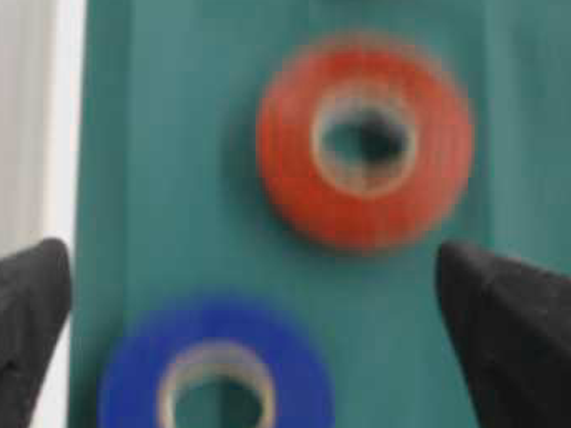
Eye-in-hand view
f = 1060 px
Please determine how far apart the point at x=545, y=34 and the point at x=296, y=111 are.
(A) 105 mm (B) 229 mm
(A) 105 mm
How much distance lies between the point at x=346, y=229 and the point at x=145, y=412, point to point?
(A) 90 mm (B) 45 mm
(A) 90 mm
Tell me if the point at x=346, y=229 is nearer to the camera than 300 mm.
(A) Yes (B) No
(B) No
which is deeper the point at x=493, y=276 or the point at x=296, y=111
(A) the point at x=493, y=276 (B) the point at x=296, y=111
(B) the point at x=296, y=111
